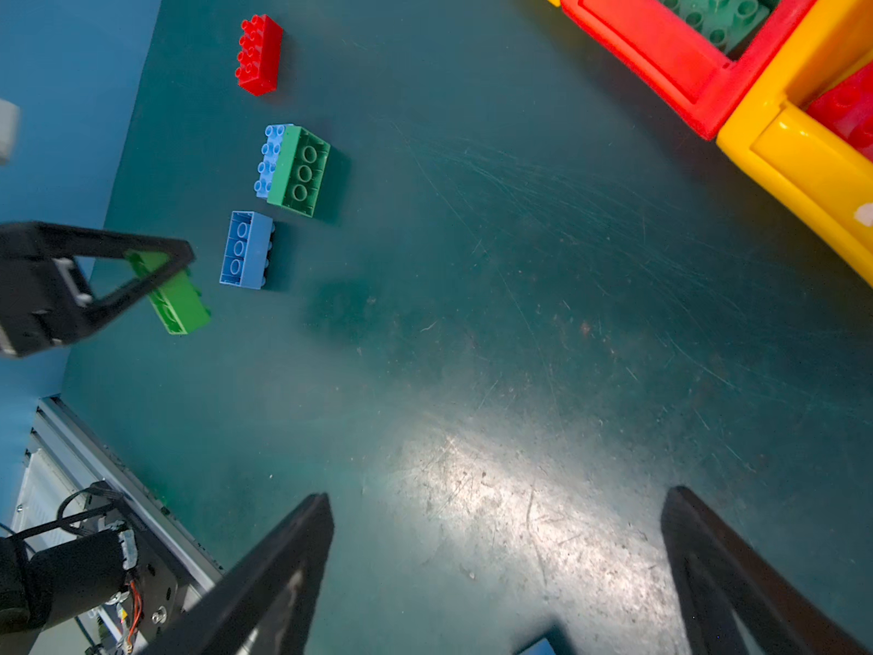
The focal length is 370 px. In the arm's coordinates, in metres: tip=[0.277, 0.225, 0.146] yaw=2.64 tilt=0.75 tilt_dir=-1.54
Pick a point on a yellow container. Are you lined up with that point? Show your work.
Yellow container: pixel (842, 227)
Where the gripper would land, going straight down: (574, 433)
Gap right in the image ≈ 0.117 m
Gap up in the image ≈ 0.088 m
Image right, in the arm's axes = (cos(yaw), sin(yaw)) = (cos(2.64), sin(2.64)) = (-0.877, 0.481)
Image up, in the arm's axes = (-sin(yaw), cos(yaw)) = (-0.481, -0.877)
Move = gap right × image right + gap up × image up = 0.117 × (-0.877, 0.481) + 0.088 × (-0.481, -0.877) = (-0.145, -0.021) m
Target = tip + move = (0.277, 0.225) + (-0.145, -0.021) = (0.132, 0.204) m
Distance to move = √((-0.145)² + (-0.021)²) = 0.147 m
Lined up (within 0.02 m)? 0.147 ≥ 0.02, so no
